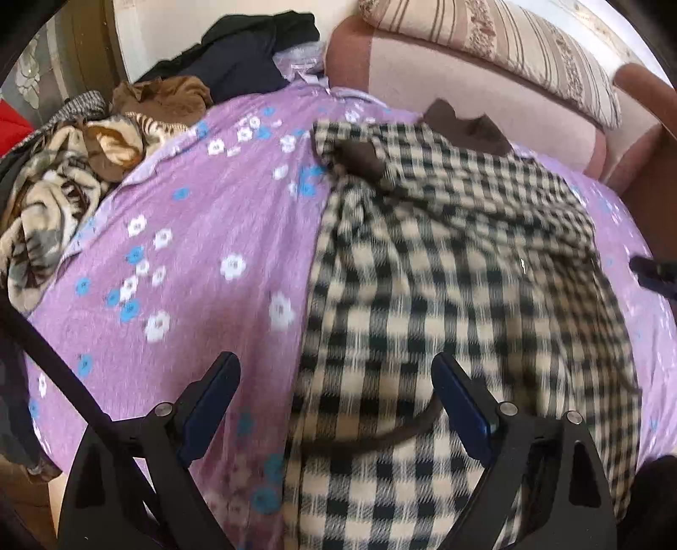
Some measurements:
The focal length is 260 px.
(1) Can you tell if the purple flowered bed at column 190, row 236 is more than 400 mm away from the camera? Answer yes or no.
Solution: no
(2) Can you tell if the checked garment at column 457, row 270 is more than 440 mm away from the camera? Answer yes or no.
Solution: no
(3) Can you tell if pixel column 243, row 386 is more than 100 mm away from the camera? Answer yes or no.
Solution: yes
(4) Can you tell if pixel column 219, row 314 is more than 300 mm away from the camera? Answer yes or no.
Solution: no
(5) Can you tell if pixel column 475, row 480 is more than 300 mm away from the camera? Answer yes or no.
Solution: no
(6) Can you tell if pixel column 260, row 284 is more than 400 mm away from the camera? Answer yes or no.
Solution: no
